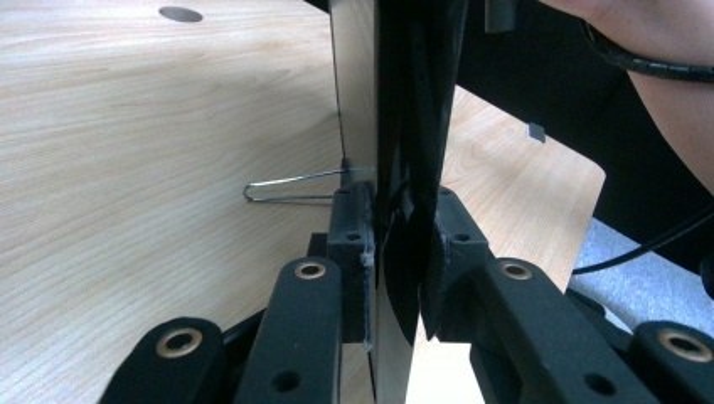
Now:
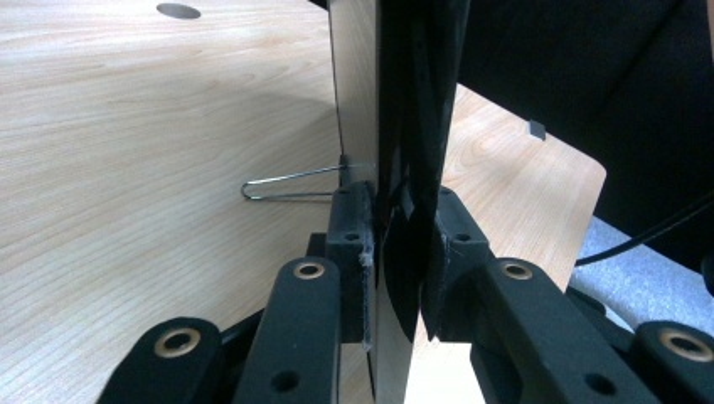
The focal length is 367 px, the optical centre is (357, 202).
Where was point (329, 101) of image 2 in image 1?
[330, 104]
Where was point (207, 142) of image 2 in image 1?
[210, 145]
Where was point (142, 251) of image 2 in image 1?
[146, 253]
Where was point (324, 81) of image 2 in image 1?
[325, 84]
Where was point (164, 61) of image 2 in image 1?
[166, 64]
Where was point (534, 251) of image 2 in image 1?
[534, 252]
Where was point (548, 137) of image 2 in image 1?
[547, 139]
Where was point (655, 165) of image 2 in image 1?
[654, 167]
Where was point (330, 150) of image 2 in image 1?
[332, 153]
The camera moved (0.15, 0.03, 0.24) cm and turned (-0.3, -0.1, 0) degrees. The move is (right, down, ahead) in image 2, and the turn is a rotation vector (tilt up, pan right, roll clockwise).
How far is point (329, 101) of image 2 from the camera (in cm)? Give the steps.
In image 1: (330, 104)
Lens distortion: small
Without the rotation = (330, 104) rotated by (0.3, 0.1, 0) degrees = (331, 102)
Shift in x = 331 − 329 = 2 px, too small to triangulate
Depth by eye ≈ 38.2 cm
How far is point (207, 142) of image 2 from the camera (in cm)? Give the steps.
In image 1: (210, 145)
Lens distortion: small
Without the rotation = (210, 145) rotated by (0.3, 0.1, 0) degrees = (211, 143)
Shift in x = 211 − 207 = 4 px, too small to triangulate
Depth by eye ≈ 28.3 cm
